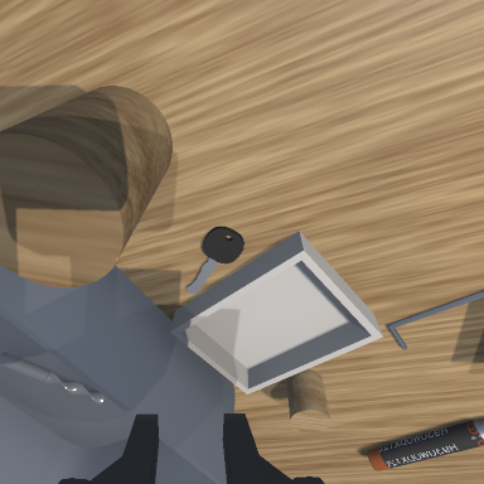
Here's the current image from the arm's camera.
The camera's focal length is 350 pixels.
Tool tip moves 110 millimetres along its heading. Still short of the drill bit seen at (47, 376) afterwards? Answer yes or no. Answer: Yes
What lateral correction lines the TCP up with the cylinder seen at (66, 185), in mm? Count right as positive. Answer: -38
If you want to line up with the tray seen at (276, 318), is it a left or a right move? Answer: right
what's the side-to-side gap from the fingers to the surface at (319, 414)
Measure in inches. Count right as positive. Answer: 3
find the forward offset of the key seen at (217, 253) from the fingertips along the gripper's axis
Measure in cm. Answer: 11
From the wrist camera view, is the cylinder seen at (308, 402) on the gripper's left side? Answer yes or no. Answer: No
